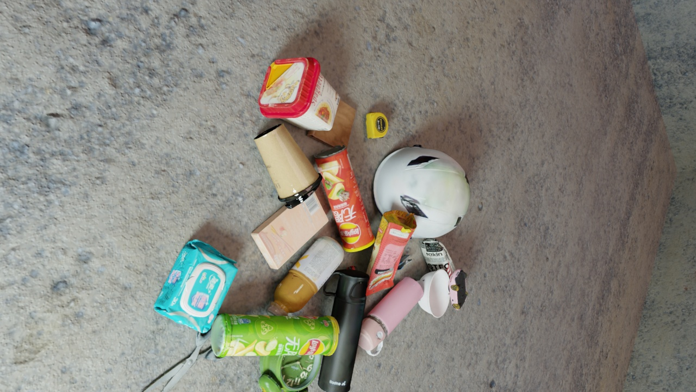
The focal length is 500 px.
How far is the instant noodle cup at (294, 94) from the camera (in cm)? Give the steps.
Edges: (258, 97), (340, 97)
Actual size across the view: about 15.2 cm
Apparent size = 340 - 258 = 82 px
Distance from the camera = focal length * actual size / apparent size = 500 * 15.2 / 82 = 92.7 cm
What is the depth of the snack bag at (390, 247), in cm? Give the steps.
Edges: (397, 210), (373, 293)
Actual size across the view: about 19.3 cm
Apparent size = sqrt((397 - 373)^2 + (293 - 210)^2) = 86 px
Distance from the camera = focal length * actual size / apparent size = 500 * 19.3 / 86 = 112.2 cm
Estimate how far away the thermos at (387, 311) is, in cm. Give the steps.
Edges: (415, 280), (362, 348)
Actual size across the view: about 19.9 cm
Apparent size = sqrt((415 - 362)^2 + (348 - 280)^2) = 86 px
Distance from the camera = focal length * actual size / apparent size = 500 * 19.9 / 86 = 115.7 cm
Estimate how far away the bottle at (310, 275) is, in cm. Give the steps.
Edges: (335, 240), (273, 314)
Actual size across the view: about 18.7 cm
Apparent size = sqrt((335 - 273)^2 + (314 - 240)^2) = 97 px
Distance from the camera = focal length * actual size / apparent size = 500 * 18.7 / 97 = 96.4 cm
